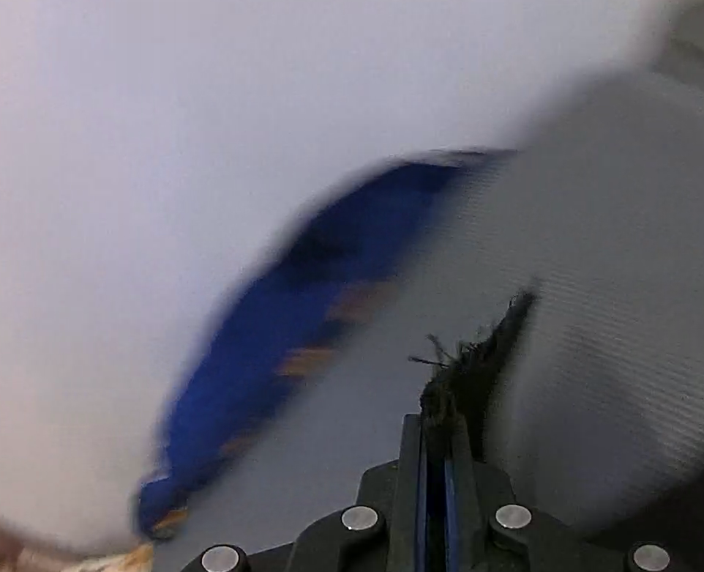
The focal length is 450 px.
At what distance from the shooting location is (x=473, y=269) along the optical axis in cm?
38.0

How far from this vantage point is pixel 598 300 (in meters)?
0.267

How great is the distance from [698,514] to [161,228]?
566mm

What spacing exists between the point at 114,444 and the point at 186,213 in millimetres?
503

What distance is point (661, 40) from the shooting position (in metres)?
0.354

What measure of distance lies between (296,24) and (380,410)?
379 millimetres

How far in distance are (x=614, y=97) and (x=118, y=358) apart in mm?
707

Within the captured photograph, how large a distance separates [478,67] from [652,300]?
303 millimetres

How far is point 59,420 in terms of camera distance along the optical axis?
2.246 feet

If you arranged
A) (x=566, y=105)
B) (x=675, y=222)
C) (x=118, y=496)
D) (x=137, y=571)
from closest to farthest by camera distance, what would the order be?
(x=675, y=222), (x=566, y=105), (x=137, y=571), (x=118, y=496)

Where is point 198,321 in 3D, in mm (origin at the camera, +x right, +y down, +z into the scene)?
(-208, 45, 586)

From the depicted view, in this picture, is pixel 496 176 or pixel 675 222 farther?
pixel 496 176

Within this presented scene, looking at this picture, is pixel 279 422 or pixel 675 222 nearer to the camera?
pixel 675 222

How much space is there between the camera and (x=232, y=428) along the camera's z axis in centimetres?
53.7

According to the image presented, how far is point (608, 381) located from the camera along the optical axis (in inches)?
9.30

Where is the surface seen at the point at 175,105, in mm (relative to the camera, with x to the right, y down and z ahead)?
(-194, -190, 430)

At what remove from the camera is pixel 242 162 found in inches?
18.64

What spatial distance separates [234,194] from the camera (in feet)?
1.619

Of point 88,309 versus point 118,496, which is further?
point 118,496

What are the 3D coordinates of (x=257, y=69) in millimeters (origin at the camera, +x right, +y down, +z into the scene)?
(-103, -218, 417)

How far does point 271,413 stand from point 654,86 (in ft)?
1.780

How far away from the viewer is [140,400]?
2.178 feet

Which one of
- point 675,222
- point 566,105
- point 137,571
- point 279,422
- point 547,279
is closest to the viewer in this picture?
point 675,222
